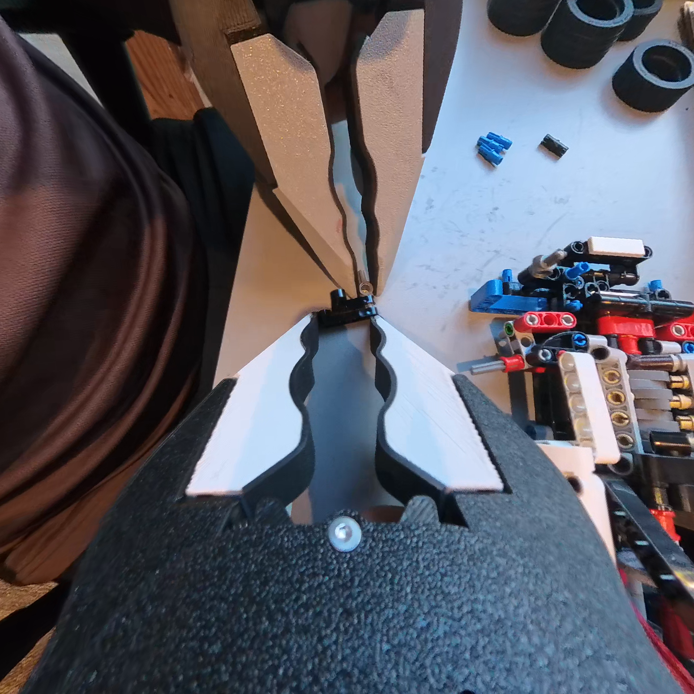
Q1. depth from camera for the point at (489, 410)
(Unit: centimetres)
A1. around 8.3 cm

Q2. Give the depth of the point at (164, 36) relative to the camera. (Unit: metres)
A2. around 0.241 m

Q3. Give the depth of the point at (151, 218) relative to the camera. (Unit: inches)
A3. around 7.8 in

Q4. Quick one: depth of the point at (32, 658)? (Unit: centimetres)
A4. around 67.5 cm

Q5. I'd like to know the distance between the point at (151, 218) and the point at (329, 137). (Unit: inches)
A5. around 6.2 in

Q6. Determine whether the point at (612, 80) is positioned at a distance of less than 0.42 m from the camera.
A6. yes

